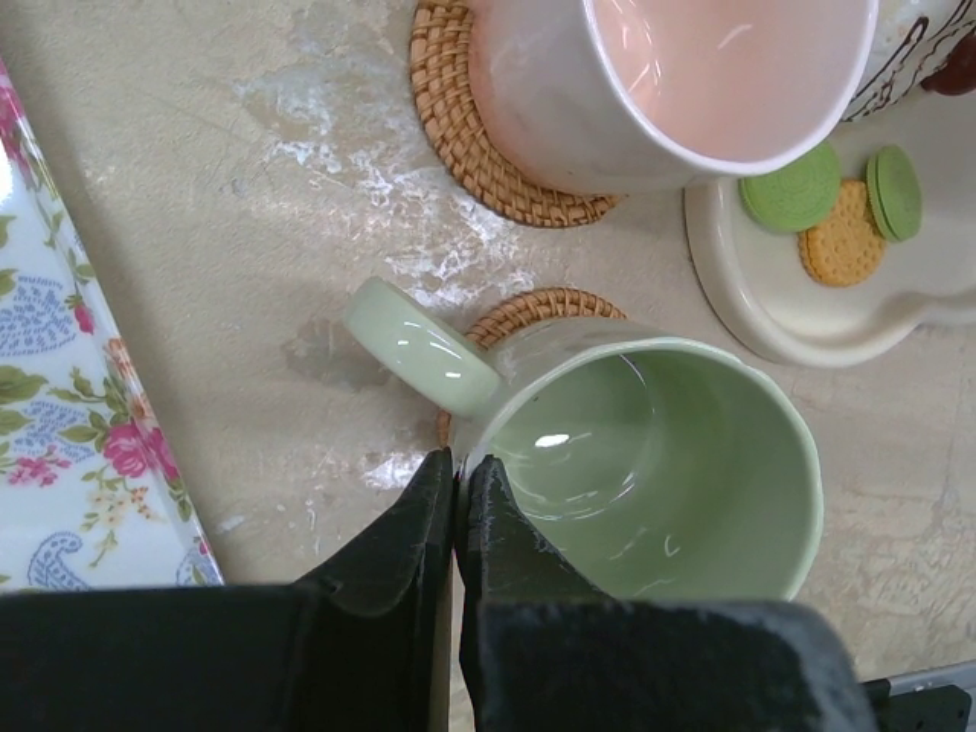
[INFO] the handle span across (centimetres): 1.5
[INFO] estimated depth of the biscuit (centimetres): 27.0
[INFO] farther of the green cup @ (659,458) and the handle: green cup
[INFO] the biscuit_width (centimetres): 4.0
[INFO] the handle longest dimension (centimetres): 3.9
